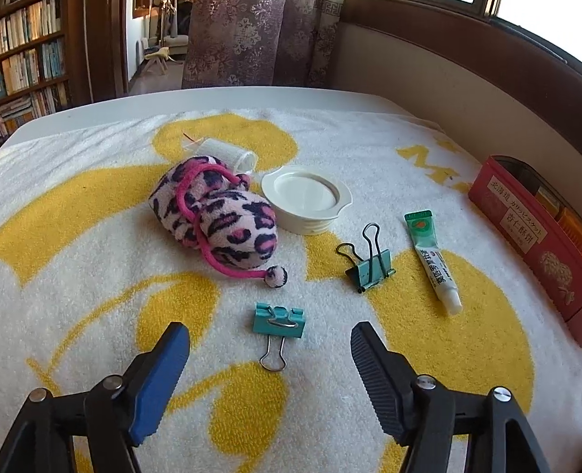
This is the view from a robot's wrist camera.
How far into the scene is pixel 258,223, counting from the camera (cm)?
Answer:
14.8
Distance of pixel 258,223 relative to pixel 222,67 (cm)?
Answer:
66.9
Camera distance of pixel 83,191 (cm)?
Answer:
18.9
